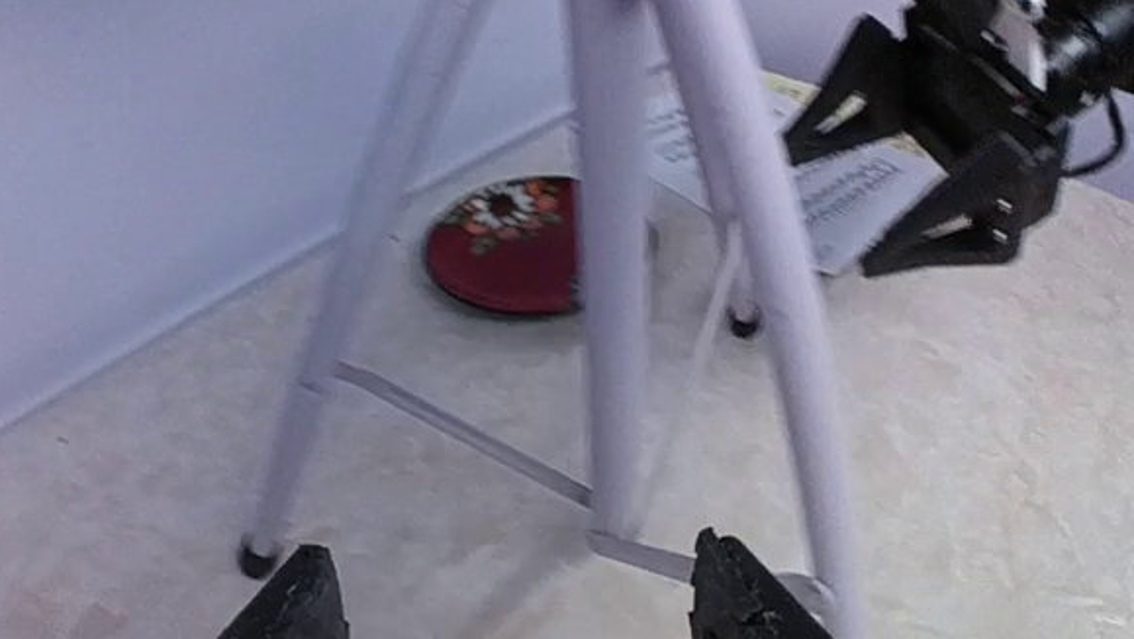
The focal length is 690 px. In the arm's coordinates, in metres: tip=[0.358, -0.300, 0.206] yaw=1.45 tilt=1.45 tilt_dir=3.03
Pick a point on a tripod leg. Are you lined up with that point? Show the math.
Tripod leg: pixel (706, 30)
Spot straight below the gripper: below the picture
Gap right in the picture ≈ 0.043 m
Gap up in the picture ≈ 0.073 m
Picture right, in the arm's axes = (cos(yaw), sin(yaw)) = (cos(1.45), sin(1.45)) = (0.121, 0.993)
Picture up, in the arm's axes = (-sin(yaw), cos(yaw)) = (-0.993, 0.121)
Move = gap right * picture right + gap up * picture up = 0.043 * (0.121, 0.993) + 0.073 * (-0.993, 0.121) = (-0.067, 0.052) m
New position = tip + move = (0.358, -0.300) + (-0.067, 0.052) = (0.291, -0.248) m
Distance to move = sqrt((-0.067)^2 + 0.052^2) = 0.085 m
Lined up (within 0.02 m)? 0.085 >= 0.02, so no
